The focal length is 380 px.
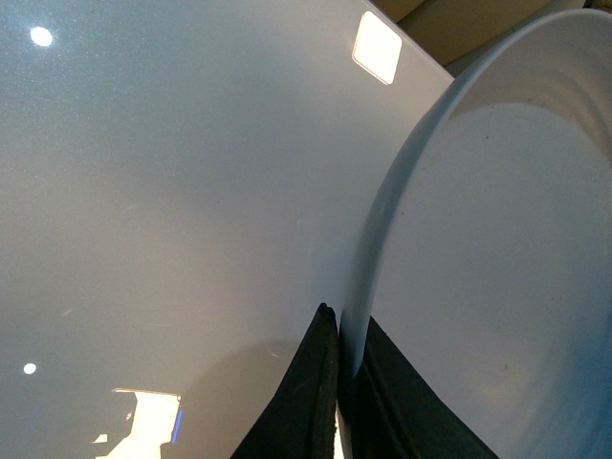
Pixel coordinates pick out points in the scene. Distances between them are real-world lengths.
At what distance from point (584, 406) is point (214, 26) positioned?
16.14 inches

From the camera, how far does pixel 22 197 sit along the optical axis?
10.92 inches

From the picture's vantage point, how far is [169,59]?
34.4 centimetres

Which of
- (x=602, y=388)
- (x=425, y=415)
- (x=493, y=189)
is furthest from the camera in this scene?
(x=602, y=388)

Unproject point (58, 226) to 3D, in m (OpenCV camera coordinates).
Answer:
(-0.188, -0.006, 0.289)

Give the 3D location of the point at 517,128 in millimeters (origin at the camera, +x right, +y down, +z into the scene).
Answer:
(78, -39, 139)

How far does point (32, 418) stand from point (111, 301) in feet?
0.31

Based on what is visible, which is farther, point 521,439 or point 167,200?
point 167,200

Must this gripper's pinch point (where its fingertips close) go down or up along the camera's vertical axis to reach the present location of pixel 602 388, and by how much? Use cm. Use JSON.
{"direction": "down", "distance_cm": 5.4}

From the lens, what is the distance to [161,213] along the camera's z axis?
331 mm

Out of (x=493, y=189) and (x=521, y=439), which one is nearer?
(x=493, y=189)

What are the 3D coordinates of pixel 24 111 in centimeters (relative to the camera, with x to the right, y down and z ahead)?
(-20.9, -9.2, 28.1)

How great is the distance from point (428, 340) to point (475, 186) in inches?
2.19

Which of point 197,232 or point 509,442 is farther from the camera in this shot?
point 197,232

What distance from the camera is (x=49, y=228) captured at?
285mm

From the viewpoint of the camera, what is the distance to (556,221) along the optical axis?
0.528 feet

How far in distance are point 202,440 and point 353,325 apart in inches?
12.37

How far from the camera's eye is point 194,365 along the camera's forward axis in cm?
33.7

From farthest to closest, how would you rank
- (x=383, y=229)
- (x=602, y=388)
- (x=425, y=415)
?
(x=602, y=388), (x=383, y=229), (x=425, y=415)

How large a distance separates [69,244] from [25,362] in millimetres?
89

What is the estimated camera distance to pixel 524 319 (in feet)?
0.52

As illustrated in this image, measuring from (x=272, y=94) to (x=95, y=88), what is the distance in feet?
0.55

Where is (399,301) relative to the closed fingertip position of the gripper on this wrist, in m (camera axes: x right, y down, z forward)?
(0.021, 0.000, 0.018)

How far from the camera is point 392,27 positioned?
20.25 inches

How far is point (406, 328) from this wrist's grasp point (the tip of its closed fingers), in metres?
0.03

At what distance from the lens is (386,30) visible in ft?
1.67

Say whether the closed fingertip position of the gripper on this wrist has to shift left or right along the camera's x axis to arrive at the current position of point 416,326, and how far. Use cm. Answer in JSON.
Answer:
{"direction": "right", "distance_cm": 2.8}
